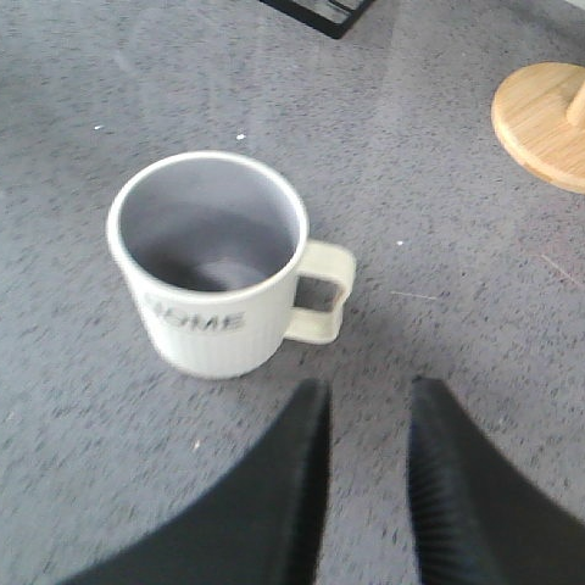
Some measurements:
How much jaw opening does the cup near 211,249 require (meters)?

0.085 meters.

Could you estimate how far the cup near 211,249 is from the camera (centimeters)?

34.6 centimeters.

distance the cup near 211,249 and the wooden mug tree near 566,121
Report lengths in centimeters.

30.2 centimeters.

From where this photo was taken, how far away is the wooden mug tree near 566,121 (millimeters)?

481 millimeters.

